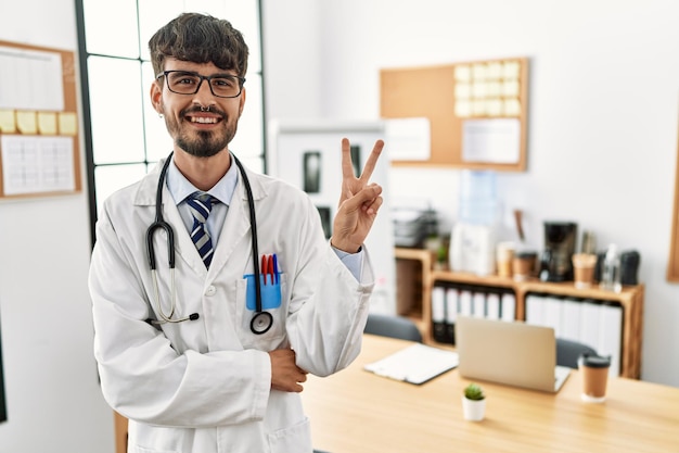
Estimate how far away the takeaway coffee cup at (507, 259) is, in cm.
377.7
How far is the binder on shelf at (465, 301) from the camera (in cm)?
381.8
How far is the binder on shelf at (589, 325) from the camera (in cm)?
343.0
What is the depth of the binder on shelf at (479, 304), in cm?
377.9
